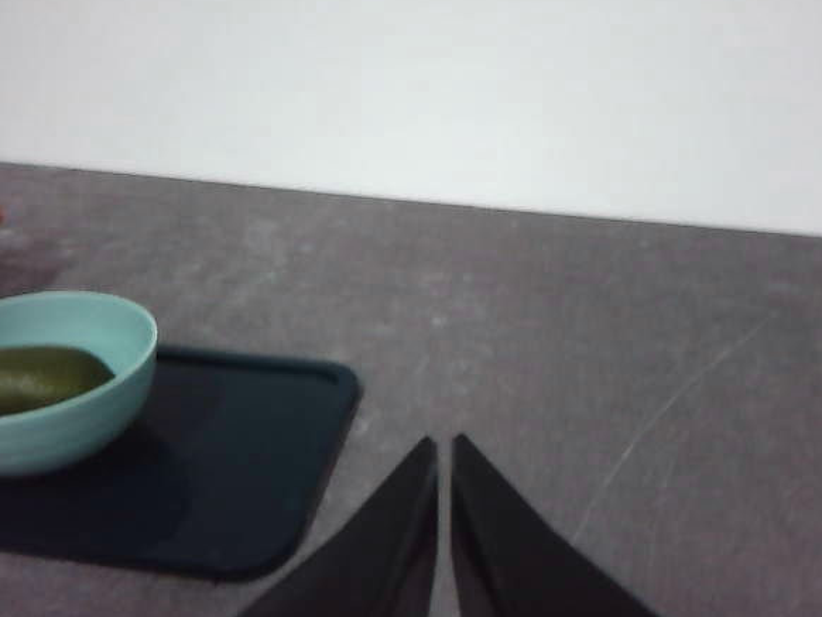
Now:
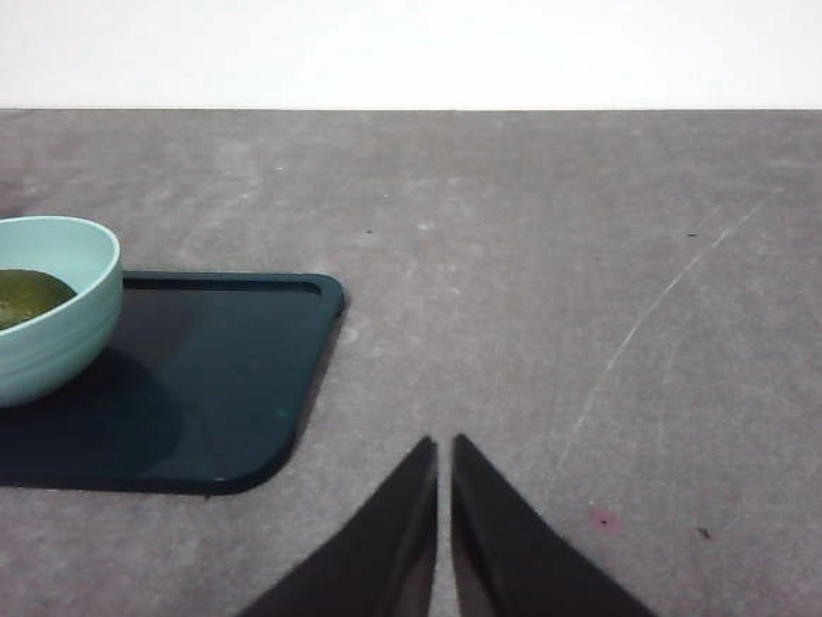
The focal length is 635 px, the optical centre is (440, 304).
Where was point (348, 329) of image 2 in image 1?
[359, 420]
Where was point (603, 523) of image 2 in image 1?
out of view
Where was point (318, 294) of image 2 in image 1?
[334, 383]
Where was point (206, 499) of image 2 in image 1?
[215, 585]
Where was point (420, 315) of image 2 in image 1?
[429, 412]
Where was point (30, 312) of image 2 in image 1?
[69, 389]
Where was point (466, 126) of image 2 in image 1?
[483, 223]
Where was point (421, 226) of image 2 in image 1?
[435, 321]
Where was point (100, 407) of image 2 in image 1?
[121, 482]
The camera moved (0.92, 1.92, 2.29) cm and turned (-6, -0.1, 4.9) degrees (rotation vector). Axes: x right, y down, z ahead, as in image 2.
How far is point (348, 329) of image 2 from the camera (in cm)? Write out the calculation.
In image 1: (359, 420)
Lens distortion: small
Without the rotation = (359, 420) rotated by (6, 0.1, -4.9) degrees = (368, 359)
Shift in y = 359 − 329 = 30 px
Pixels from centre = 359 − 304 = 55 px
Depth = (focal length × move down − pixels from centre × move ahead) ÷ shift = (635 × 1.92 − 55 × 2.29) ÷ 30 = (1219.2 − 125.95) ÷ 30 = 1093.25 ÷ 30 = 36.4 cm
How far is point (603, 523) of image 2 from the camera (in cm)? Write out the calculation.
In image 1: out of view, so can't triangulate
Estimated depth ≈ 24.4 cm
